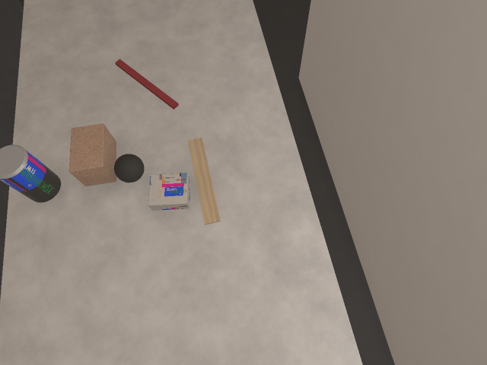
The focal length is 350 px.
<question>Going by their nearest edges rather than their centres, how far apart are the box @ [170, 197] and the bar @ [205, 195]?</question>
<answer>10 millimeters</answer>
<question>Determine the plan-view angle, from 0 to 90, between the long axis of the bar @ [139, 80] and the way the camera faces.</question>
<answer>44°</answer>
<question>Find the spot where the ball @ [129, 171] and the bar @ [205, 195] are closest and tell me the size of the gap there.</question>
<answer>95 millimeters</answer>
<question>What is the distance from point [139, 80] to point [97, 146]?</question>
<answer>222 millimeters</answer>
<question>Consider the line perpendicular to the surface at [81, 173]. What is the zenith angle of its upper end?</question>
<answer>89°</answer>
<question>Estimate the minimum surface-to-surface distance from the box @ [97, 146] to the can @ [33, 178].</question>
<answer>48 millimeters</answer>
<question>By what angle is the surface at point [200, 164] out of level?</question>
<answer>0°</answer>
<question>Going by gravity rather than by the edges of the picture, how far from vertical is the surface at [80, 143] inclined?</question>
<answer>90°</answer>
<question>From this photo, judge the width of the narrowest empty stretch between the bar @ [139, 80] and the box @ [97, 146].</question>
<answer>137 millimeters</answer>
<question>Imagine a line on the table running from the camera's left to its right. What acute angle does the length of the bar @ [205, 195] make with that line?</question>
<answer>77°</answer>
